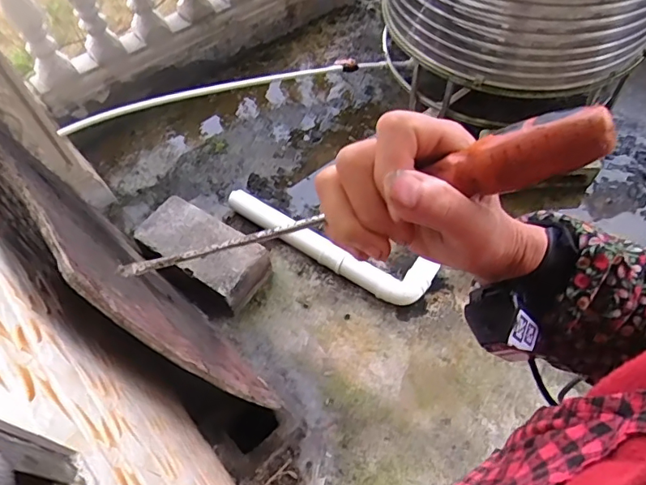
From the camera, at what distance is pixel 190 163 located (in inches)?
76.67

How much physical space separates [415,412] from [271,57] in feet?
5.207

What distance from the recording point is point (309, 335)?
150.4 centimetres

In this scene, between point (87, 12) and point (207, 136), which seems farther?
point (207, 136)

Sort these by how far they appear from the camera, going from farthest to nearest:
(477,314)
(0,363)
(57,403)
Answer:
(57,403) → (0,363) → (477,314)

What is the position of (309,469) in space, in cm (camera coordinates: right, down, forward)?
(-3.5, 59.3, 131.3)

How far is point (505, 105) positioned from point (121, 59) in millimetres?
1433

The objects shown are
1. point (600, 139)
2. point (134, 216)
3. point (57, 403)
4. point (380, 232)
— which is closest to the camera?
point (600, 139)

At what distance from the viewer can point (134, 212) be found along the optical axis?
5.970ft

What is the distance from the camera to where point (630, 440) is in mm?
224

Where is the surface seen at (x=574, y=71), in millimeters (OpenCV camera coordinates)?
(775, -527, 1502)

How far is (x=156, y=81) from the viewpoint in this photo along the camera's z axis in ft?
6.751

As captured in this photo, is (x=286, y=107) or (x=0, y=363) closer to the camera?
(x=0, y=363)

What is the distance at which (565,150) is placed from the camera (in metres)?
0.207

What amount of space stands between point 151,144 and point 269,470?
1329 millimetres

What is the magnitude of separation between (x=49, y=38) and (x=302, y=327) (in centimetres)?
126.7

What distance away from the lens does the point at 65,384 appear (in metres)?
0.518

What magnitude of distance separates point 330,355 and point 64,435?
1.085 metres

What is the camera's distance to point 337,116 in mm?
2004

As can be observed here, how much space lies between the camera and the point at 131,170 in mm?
1962

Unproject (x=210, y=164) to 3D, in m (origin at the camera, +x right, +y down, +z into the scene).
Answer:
(-0.424, -0.296, 1.918)

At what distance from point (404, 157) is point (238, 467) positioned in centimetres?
124.7
